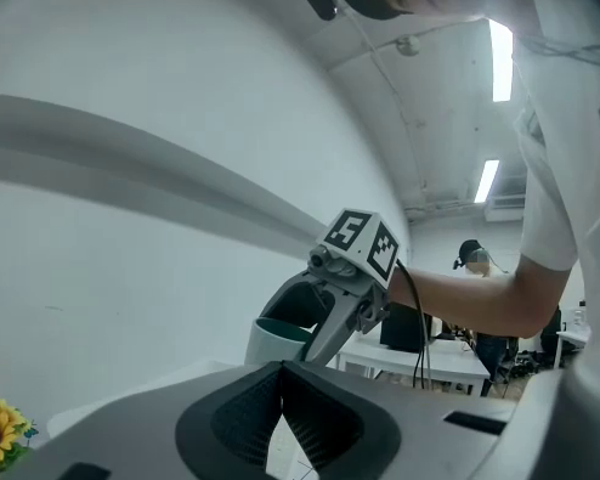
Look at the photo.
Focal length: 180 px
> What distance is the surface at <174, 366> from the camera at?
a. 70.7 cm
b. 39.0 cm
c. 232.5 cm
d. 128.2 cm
b
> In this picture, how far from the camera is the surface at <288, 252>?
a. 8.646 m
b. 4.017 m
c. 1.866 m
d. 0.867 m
d
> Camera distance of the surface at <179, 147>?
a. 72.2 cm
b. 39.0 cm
b
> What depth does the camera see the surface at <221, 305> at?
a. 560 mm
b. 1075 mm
a
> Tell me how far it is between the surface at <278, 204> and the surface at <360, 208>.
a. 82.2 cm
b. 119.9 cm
a
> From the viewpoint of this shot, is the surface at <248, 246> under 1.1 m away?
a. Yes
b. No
a
